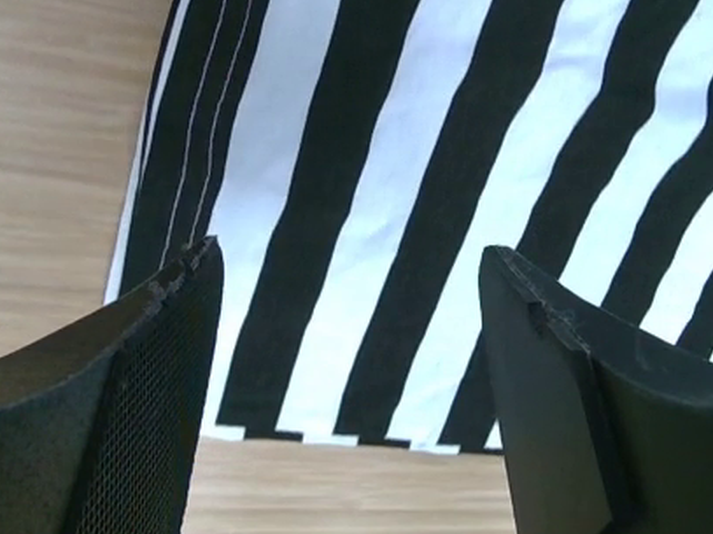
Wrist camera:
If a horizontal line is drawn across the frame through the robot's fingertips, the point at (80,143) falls above it.
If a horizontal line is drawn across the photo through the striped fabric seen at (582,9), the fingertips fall below it.
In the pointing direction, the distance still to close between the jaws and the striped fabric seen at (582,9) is 0.07 meters.
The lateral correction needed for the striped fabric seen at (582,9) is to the right.
